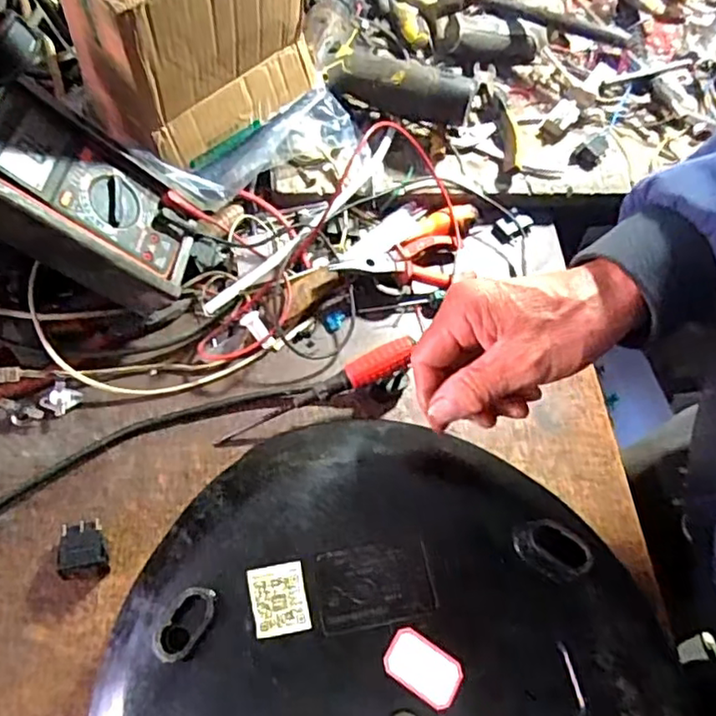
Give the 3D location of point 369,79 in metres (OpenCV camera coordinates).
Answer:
(0.010, -0.266, 0.577)

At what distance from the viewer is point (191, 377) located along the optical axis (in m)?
0.503

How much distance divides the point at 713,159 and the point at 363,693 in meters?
0.334

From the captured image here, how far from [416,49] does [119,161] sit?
1.250 feet

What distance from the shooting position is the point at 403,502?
0.376 meters

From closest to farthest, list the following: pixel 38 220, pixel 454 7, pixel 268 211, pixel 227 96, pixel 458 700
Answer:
pixel 458 700 < pixel 38 220 < pixel 227 96 < pixel 268 211 < pixel 454 7

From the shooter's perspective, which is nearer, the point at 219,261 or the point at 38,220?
the point at 38,220

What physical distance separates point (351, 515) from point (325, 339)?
201 mm

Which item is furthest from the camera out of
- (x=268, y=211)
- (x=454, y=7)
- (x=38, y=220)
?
(x=454, y=7)

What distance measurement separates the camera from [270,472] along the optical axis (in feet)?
1.248

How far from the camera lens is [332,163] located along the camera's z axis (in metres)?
0.595

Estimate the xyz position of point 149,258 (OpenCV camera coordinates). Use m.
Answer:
(-0.168, -0.080, 0.481)

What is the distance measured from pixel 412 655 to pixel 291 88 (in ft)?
1.487

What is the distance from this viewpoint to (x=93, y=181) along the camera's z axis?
0.459m

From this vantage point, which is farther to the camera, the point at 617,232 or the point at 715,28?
the point at 715,28

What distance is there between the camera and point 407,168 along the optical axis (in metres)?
0.620

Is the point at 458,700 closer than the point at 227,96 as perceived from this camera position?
Yes

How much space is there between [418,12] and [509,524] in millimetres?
585

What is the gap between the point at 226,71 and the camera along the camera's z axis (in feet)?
1.573

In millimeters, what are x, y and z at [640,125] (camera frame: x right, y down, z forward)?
(301, -251, 676)

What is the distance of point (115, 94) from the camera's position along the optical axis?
455mm

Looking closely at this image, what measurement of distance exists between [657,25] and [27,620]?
2.991 feet

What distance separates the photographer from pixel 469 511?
376mm
